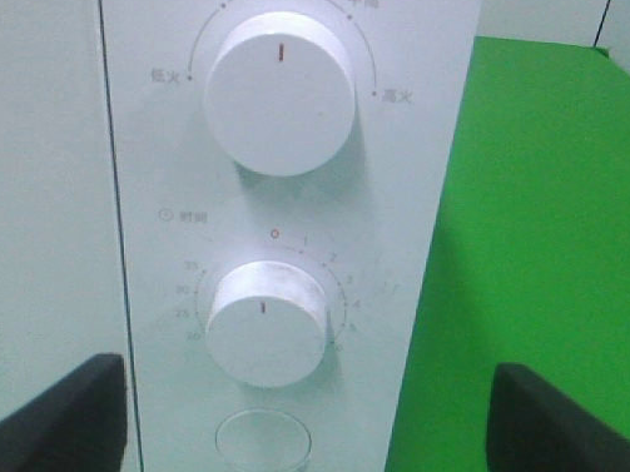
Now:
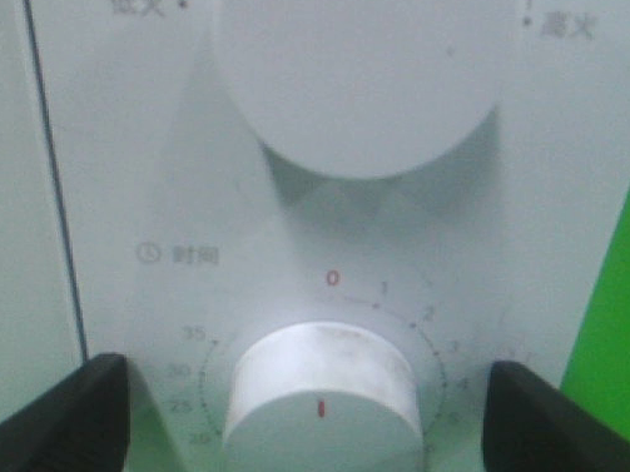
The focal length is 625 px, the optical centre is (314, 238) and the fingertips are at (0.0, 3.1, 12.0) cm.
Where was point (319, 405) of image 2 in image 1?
[262, 306]
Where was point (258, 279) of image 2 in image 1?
[230, 233]
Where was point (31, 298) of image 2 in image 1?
[96, 242]
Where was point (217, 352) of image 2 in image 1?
[205, 278]
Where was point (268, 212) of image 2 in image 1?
[236, 193]
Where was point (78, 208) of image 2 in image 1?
[126, 187]
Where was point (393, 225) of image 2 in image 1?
[309, 204]
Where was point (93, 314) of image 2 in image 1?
[131, 253]
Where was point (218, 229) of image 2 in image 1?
[207, 202]
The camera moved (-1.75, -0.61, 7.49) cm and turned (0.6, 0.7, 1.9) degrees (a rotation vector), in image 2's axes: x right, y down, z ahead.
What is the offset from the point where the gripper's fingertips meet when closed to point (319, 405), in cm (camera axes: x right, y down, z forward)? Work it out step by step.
Match in image 1: (262, 306)
Lens distortion: small
Corrected for the turn = (262, 306) rotated by (-0.6, -0.7, -1.9) degrees = (257, 315)
Shift in y = 315 - 405 = -90 px
Pixels from centre = 315 - 238 = 77 px
Depth = (focal length * move down - pixels from centre * move ahead) / shift = (625 * (-0.61) - 77 * 7.49) / (-90) = (-381.25 - 576.73) / (-90) = -957.98 / (-90) = 10.6 cm
Right of the camera = (x - centre x) * depth / focal length = (319 - 314) * 10.6 / 625 = 0.1 cm
Down from the camera = (y - centre y) * depth / focal length = (405 - 238) * 10.6 / 625 = 2.8 cm
Offset = (right, down, depth) - fingertips = (0.1, 2.8, 10.6) - (0.0, 3.1, 12.0) = (0.1, -0.3, -1.4) cm
Would the fingertips close on that exact spot? yes
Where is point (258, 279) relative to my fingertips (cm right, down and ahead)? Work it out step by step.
Match in image 1: (230, 233)
Lens distortion: small
Corrected for the turn = (230, 233) rotated by (-0.6, -0.7, -1.9) degrees = (222, 242)
Shift in y = 242 - 279 = -37 px
Pixels from centre = 242 - 238 = 4 px
Depth = (focal length * move down - pixels from centre * move ahead) / shift = (625 * (-0.61) - 4 * 7.49) / (-37) = (-381.25 - 29.96) / (-37) = -411.21 / (-37) = 11.1 cm
Right of the camera = (x - centre x) * depth / focal length = (258 - 314) * 11.1 / 625 = -1.0 cm
Down from the camera = (y - centre y) * depth / focal length = (279 - 238) * 11.1 / 625 = 0.7 cm
Offset = (right, down, depth) - fingertips = (-1.0, 0.7, 11.1) - (0.0, 3.1, 12.0) = (-1.0, -2.4, -0.9) cm
Would the fingertips close on that exact spot? no
